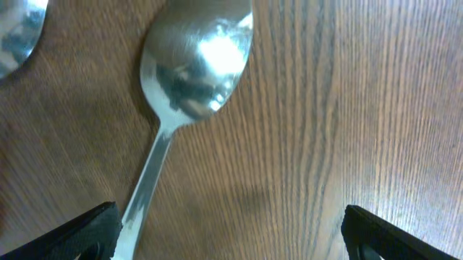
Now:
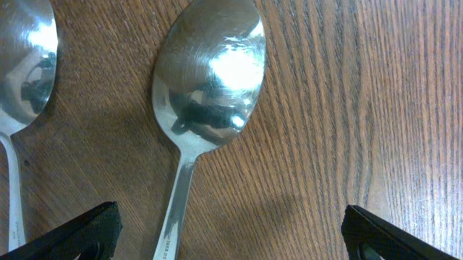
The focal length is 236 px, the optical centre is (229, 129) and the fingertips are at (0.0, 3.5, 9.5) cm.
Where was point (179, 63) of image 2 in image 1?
[170, 37]
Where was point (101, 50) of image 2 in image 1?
[93, 13]
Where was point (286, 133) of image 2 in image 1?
[260, 120]
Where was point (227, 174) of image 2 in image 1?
[201, 152]
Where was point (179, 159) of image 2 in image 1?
[157, 131]
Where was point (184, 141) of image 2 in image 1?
[165, 112]
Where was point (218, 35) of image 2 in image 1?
[211, 17]
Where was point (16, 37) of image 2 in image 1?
out of view
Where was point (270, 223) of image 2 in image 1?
[236, 204]
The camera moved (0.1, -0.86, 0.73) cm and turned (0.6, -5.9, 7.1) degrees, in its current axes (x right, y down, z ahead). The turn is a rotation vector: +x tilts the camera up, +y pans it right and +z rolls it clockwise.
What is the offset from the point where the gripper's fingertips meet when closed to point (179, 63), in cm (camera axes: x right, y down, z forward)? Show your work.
Same point in image 1: (170, 37)
Lens distortion: small
With the camera's turn undone = (170, 37) rotated by (-0.6, 5.9, -7.1) degrees = (185, 48)
Parallax in y = 48 - 63 = -15 px
Pixels from centre = 48 - 129 = -81 px
Depth = (focal length * move down - pixels from centre * move ahead) / parallax = (236 * (-0.86) - (-81) * 0.73) / (-15) = (-202.96 - (-59.13)) / (-15) = -143.83 / (-15) = 9.6 cm
Right of the camera = (x - centre x) * depth / focal length = (179 - 229) * 9.6 / 236 = -2.0 cm
Down from the camera = (y - centre y) * depth / focal length = (63 - 129) * 9.6 / 236 = -2.7 cm
From the fingertips = (right, down, depth) - fingertips = (-2.0, -2.7, 9.6) - (0.0, 3.5, 9.5) = (-2.0, -6.2, 0.1) cm
Between the fingers? no
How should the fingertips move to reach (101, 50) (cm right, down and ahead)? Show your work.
Same point in image 1: (93, 13)
Lens distortion: small
With the camera's turn undone = (93, 13) rotated by (-0.6, 5.9, -7.1) degrees = (112, 37)
Parallax in y = 37 - 50 = -13 px
Pixels from centre = 37 - 129 = -92 px
Depth = (focal length * move down - pixels from centre * move ahead) / parallax = (236 * (-0.86) - (-92) * 0.73) / (-13) = (-202.96 - (-67.16)) / (-13) = -135.8 / (-13) = 10.4 cm
Right of the camera = (x - centre x) * depth / focal length = (101 - 229) * 10.4 / 236 = -5.6 cm
Down from the camera = (y - centre y) * depth / focal length = (50 - 129) * 10.4 / 236 = -3.5 cm
From the fingertips = (right, down, depth) - fingertips = (-5.6, -3.5, 10.4) - (0.0, 3.5, 9.5) = (-5.6, -7.0, 0.9) cm
Between the fingers? no
